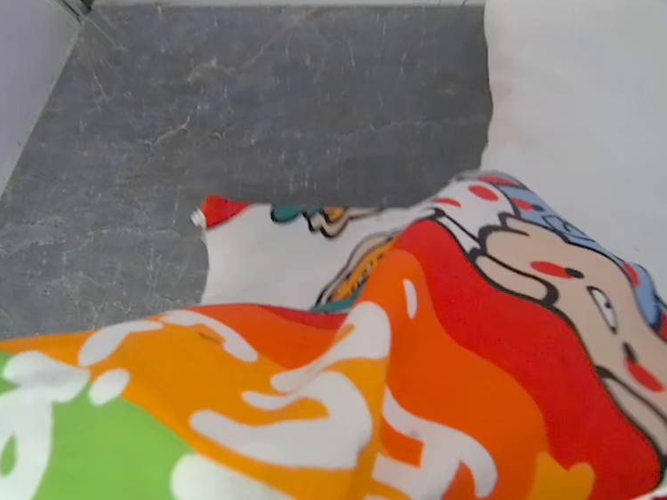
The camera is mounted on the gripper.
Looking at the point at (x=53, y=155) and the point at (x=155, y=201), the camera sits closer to the point at (x=155, y=201).
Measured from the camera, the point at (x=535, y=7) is 42.3 cm away.
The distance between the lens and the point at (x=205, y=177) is 50.9 cm.
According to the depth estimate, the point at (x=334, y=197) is 45.2 cm from the camera.
